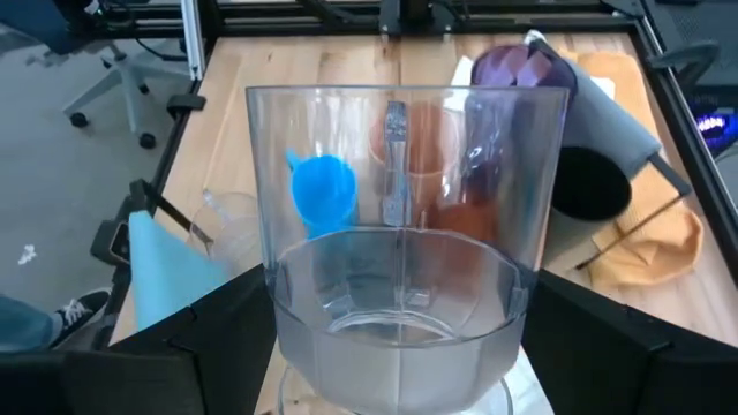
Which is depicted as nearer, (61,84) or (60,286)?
(60,286)

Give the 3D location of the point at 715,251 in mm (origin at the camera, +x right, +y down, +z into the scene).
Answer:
(423, 50, 448)

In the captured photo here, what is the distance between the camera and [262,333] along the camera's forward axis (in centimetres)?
8.7

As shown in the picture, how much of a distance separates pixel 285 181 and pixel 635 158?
1.096 ft

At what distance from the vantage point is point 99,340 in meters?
0.431

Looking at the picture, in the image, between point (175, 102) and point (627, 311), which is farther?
point (175, 102)

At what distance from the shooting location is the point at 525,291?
0.288 ft

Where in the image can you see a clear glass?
(398, 208)

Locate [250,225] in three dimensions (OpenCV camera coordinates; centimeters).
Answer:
(-15.0, 2.0, 49.1)

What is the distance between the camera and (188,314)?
7.2cm

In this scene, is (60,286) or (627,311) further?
(60,286)

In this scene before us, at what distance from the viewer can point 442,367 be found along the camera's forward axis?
0.083m

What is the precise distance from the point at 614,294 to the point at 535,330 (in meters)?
0.427

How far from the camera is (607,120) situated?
12.79 inches

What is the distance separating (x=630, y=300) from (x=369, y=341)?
0.464m

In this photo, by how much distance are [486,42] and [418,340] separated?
2.206ft

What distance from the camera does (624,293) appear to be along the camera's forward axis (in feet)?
1.409

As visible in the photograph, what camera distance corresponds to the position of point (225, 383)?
70mm
